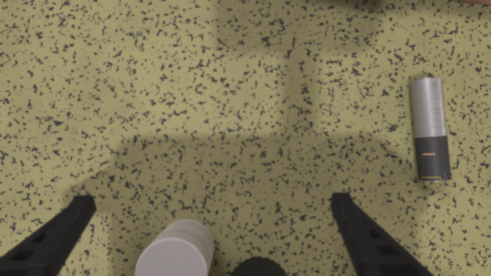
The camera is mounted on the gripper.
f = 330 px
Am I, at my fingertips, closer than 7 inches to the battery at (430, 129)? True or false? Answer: True
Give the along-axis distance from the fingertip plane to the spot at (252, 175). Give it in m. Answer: 0.037
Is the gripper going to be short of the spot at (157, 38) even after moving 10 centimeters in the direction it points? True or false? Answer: False
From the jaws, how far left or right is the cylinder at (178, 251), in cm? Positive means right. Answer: -1.4
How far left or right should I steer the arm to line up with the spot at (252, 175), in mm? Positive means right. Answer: +16
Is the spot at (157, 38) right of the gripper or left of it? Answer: left
